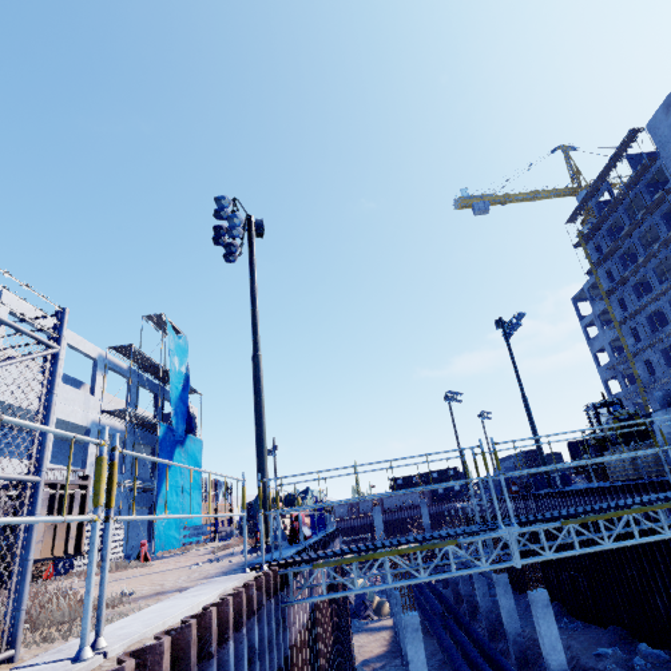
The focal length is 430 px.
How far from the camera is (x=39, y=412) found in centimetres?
387

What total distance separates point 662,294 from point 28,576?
174 feet

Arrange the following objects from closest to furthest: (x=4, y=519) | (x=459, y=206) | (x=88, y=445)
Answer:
(x=4, y=519), (x=88, y=445), (x=459, y=206)

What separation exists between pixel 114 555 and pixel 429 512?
57.8 metres

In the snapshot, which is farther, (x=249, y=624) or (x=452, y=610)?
(x=452, y=610)

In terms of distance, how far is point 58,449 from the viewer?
28525mm

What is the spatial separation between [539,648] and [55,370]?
24.9 metres

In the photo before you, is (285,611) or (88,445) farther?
(88,445)

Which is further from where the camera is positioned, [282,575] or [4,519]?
[282,575]

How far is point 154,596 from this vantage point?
5773mm

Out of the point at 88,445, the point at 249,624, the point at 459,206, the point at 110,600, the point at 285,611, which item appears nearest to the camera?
the point at 249,624

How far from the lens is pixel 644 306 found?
1744 inches

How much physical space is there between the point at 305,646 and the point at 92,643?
6699mm

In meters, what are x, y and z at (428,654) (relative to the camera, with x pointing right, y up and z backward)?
(5.80, -19.39, -26.33)

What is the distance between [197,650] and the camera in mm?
3771

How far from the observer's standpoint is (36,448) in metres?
3.77

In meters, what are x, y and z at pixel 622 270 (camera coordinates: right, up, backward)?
(34.39, 7.79, -48.12)

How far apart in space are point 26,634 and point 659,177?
57092mm

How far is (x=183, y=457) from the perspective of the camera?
3289 cm

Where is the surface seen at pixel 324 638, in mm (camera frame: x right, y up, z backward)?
(-220, -7552, -11017)

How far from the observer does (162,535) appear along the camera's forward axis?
2804 cm

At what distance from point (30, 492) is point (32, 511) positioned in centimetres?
15

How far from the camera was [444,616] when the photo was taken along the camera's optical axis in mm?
25559
